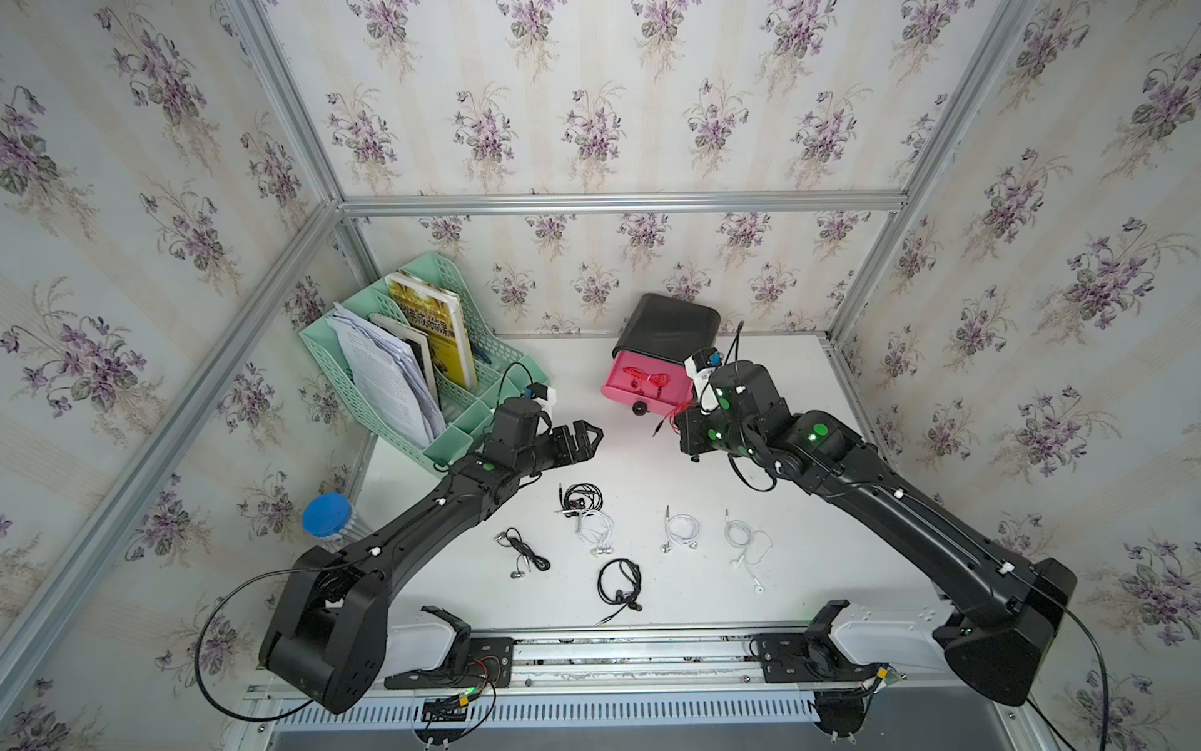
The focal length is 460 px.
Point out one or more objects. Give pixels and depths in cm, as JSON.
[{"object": "blue lidded shiny can", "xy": [323, 515], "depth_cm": 71.0}, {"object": "aluminium mounting rail", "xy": [592, 657], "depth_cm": 76.3}, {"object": "dark thin book", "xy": [416, 340], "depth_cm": 93.1}, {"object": "white paper stack", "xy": [383, 365], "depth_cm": 84.8}, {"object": "white earphones", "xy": [595, 528], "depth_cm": 89.7}, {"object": "green plastic file organizer", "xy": [501, 381], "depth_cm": 102.7}]
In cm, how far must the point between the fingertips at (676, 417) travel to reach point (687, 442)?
11.2
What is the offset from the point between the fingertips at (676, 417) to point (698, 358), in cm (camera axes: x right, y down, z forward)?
1.5, -9.2, -10.0
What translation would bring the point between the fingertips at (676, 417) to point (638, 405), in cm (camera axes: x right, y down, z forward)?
-5.0, -1.0, 16.6
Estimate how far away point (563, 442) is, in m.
0.744
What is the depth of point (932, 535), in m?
0.432
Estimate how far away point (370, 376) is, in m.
0.935
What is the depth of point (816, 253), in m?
1.090
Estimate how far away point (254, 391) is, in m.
0.763
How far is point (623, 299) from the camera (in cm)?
118.6
